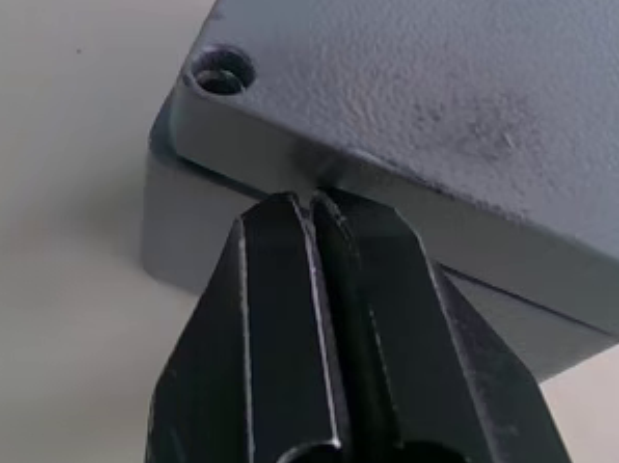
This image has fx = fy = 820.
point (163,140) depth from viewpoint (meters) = 0.104
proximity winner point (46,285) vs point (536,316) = point (536,316)
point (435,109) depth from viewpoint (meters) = 0.097
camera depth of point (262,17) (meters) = 0.095
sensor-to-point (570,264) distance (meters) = 0.097
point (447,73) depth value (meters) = 0.100
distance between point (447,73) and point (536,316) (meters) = 0.033
